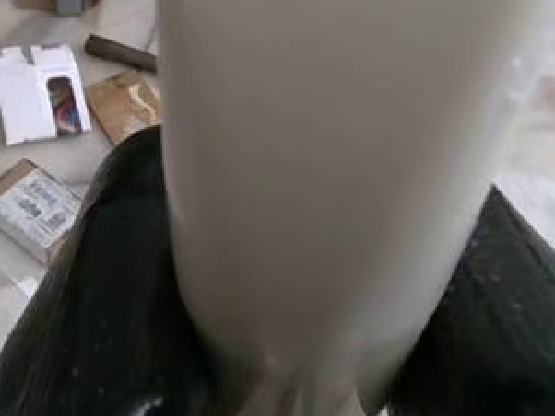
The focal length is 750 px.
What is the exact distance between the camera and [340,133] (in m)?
0.076

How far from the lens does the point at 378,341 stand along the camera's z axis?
67 millimetres

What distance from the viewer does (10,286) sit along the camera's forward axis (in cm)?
85.2

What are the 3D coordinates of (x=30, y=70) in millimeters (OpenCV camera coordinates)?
(-334, -186, 974)

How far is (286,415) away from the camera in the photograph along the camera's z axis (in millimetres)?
73

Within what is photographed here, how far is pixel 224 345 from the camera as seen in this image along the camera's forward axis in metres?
0.067

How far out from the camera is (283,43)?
7.2 centimetres

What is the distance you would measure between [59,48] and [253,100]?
3.252 ft

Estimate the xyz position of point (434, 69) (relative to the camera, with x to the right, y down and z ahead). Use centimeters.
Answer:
(1.5, -1.3, 7.2)

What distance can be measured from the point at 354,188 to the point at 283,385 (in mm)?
22

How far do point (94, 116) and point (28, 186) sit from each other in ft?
0.531

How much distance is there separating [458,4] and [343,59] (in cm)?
1.1

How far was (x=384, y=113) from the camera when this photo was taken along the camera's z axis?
2.94 inches

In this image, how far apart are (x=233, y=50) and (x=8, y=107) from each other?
0.950 m

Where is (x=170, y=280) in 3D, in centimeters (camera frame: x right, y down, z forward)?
(-1.0, 0.7, 6.8)

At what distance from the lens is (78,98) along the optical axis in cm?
98.1

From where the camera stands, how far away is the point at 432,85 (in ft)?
0.240
